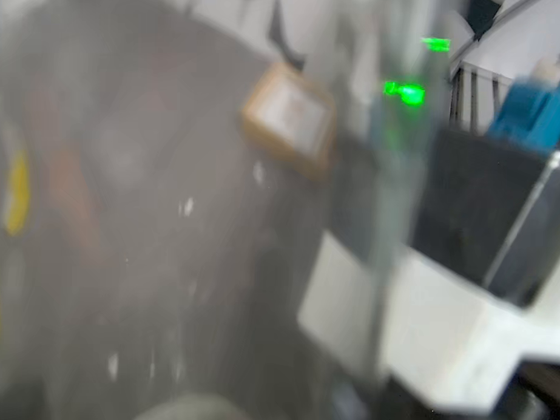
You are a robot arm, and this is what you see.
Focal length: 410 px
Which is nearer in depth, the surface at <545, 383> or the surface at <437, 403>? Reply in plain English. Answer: The surface at <437, 403>, it seems.
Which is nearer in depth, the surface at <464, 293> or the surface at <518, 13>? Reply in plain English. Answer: The surface at <464, 293>, it seems.
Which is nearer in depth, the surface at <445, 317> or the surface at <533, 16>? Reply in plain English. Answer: The surface at <445, 317>, it seems.
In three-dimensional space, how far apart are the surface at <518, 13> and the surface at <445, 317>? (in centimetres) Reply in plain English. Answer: Approximately 63.8 cm.
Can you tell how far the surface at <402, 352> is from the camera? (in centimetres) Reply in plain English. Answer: Around 8.2 cm.
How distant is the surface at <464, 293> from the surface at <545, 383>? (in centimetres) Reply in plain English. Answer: ~7.5 cm
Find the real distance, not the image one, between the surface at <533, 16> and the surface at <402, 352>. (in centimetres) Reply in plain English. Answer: 64.4 cm or so.
